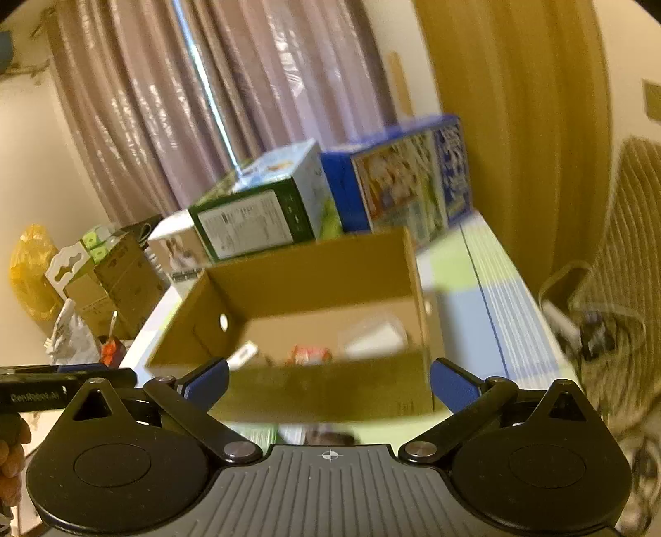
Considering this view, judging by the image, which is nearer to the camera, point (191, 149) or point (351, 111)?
point (351, 111)

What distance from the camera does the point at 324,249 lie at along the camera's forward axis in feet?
1.447

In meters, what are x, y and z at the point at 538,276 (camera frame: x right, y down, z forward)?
(0.615, -0.025, 0.764)

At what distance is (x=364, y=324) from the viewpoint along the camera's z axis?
1.542 ft

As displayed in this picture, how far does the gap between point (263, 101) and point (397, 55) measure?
743 millimetres

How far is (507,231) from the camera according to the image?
2.265 ft

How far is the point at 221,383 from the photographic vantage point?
110 millimetres

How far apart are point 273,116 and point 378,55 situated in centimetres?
57.0

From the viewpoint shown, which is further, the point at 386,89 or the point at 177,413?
the point at 386,89

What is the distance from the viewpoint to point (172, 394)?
0.077 metres

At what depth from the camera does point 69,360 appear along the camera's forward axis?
91.3 cm

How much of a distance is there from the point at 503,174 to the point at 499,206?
82 mm

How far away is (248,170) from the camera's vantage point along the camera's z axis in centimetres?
56.4

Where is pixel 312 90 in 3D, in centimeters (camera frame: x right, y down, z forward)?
(-8.0, -88.3, 119.8)

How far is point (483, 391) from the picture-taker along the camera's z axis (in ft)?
0.278

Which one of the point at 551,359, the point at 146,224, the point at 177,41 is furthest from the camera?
the point at 146,224

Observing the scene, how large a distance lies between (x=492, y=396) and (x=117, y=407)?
0.102 meters

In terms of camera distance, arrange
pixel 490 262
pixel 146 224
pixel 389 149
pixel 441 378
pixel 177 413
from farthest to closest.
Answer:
pixel 146 224, pixel 490 262, pixel 389 149, pixel 441 378, pixel 177 413

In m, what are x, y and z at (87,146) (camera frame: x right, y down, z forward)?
(-1.540, -0.880, 1.351)

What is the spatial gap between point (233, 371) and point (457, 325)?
306mm

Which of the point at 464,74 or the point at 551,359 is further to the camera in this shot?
the point at 464,74

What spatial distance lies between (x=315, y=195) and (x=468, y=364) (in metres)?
0.376

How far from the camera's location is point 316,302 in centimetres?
50.9
